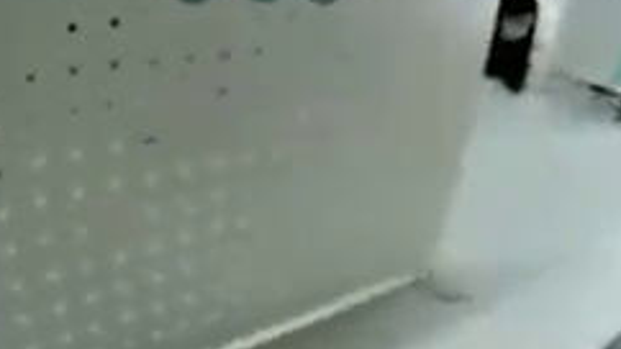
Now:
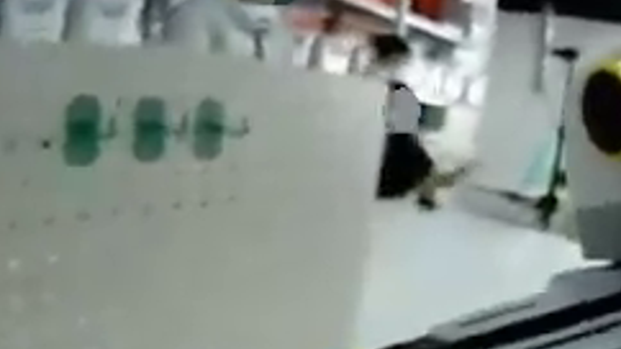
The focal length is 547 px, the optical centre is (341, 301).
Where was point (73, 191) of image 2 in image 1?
[186, 30]
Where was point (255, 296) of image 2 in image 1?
[362, 152]
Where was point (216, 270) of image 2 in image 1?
[327, 122]
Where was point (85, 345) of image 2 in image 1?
[187, 191]
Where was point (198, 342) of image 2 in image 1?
[302, 195]
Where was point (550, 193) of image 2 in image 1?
out of view
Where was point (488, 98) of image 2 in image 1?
out of view
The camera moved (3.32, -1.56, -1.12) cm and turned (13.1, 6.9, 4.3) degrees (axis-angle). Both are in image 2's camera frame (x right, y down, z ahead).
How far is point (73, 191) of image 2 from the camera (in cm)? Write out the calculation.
Match in image 1: (186, 30)
Lens distortion: too large to triangulate
Depth ≈ 31.9 cm
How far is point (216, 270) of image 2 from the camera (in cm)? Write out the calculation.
Match in image 1: (327, 122)
Lens distortion: too large to triangulate
Depth ≈ 44.0 cm
